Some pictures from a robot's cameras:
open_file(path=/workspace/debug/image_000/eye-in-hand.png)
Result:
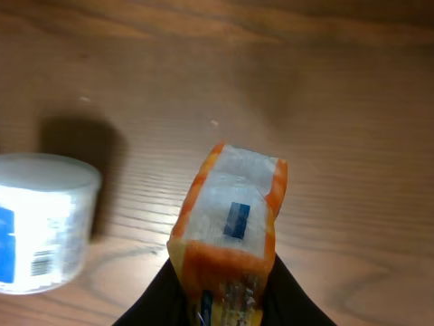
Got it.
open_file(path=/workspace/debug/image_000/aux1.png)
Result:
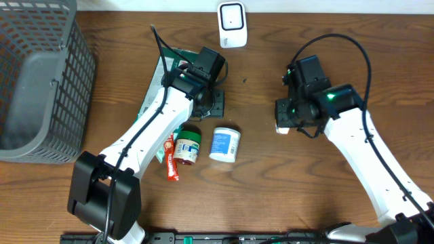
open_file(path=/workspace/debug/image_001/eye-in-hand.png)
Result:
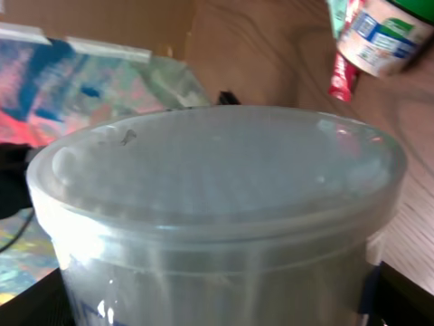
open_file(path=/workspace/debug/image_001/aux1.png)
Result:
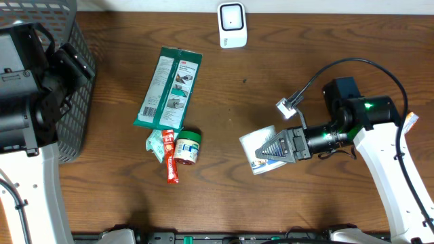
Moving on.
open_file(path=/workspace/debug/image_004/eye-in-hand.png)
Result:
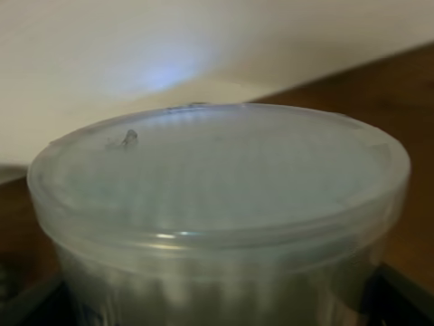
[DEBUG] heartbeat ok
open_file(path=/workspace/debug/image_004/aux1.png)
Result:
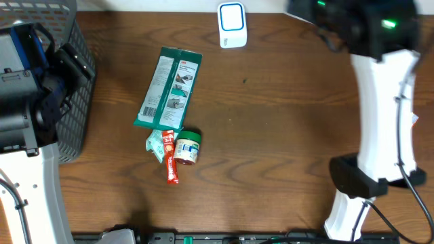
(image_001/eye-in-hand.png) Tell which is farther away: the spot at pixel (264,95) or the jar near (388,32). The spot at pixel (264,95).
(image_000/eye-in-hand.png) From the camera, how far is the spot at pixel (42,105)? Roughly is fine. Approximately 0.26 metres.
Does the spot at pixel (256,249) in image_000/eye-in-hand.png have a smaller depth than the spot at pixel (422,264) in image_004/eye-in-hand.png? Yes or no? Yes.
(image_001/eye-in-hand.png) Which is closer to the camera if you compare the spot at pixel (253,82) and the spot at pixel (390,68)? The spot at pixel (390,68).
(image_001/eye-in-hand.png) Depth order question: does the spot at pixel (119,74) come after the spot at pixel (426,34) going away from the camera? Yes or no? Yes.
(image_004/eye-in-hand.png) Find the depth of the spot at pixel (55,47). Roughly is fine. Approximately 0.38 metres.
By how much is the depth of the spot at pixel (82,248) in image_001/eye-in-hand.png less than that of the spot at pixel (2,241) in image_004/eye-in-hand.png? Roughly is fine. 0.60 metres.
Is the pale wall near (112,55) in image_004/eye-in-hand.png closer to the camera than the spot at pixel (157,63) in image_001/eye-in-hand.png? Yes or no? Yes.
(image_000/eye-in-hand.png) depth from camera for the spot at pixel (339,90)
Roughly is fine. Approximately 0.23 metres.
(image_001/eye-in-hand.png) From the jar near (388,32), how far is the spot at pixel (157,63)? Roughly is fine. Approximately 0.80 metres.
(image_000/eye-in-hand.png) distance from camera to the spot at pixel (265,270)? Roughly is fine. Approximately 0.07 metres.
